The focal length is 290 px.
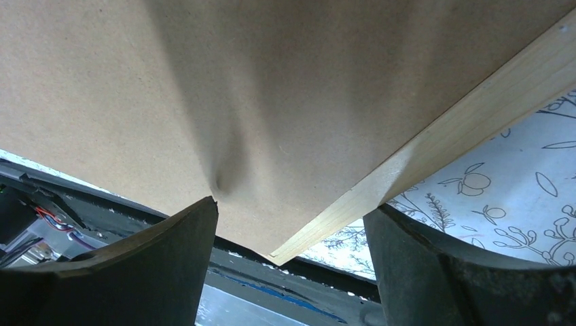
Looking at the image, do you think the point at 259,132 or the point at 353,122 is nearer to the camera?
the point at 353,122

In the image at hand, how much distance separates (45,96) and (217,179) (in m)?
0.113

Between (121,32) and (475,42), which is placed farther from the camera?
(121,32)

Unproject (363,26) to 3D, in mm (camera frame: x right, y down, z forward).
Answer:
(20, -39, 81)

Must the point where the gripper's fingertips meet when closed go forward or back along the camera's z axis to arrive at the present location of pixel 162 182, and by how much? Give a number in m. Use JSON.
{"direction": "forward", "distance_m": 0.040}

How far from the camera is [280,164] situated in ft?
0.438

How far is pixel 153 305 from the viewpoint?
81mm

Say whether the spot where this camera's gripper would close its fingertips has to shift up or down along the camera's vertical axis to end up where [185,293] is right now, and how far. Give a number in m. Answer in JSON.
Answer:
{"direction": "down", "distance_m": 0.027}

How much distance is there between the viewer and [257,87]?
0.108m

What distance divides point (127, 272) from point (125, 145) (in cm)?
12.6

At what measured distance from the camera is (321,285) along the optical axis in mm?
241

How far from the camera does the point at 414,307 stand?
85 millimetres

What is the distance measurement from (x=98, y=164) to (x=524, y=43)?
23.9 cm

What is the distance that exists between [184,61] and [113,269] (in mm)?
80

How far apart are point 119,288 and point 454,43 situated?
0.101 meters

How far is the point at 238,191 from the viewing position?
162mm

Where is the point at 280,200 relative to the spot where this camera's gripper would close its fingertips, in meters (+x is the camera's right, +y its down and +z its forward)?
(-0.004, 0.000, 0.004)

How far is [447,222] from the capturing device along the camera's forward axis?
0.451ft

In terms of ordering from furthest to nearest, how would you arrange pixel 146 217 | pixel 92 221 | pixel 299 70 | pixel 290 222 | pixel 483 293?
pixel 92 221 → pixel 146 217 → pixel 290 222 → pixel 299 70 → pixel 483 293

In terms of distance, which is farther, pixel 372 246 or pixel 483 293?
pixel 372 246

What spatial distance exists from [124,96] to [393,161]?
0.416 ft

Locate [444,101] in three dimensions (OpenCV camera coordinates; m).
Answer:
(0.046, -0.019, 0.087)

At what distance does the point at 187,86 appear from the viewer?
121 millimetres

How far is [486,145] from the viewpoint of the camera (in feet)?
0.339

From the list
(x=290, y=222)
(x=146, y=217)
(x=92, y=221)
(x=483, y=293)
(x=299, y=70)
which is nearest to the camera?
(x=483, y=293)

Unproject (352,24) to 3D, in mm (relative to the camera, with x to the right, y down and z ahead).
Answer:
(17, -40, 82)

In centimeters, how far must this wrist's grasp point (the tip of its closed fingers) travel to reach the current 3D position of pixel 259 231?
4.8
